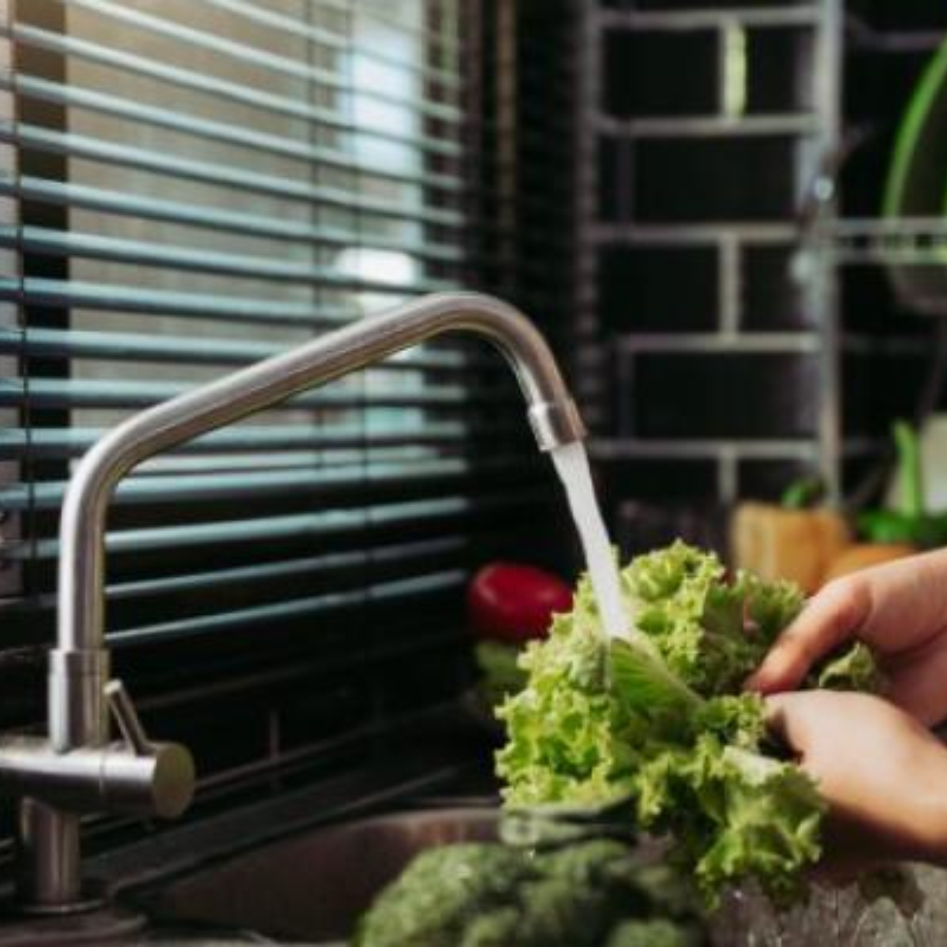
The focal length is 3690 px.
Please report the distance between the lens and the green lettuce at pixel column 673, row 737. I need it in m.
Around 1.74 meters
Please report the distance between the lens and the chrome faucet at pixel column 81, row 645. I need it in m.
Around 1.79 meters
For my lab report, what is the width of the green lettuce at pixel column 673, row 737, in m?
Around 0.17 meters
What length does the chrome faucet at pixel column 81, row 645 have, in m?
Around 0.36 meters
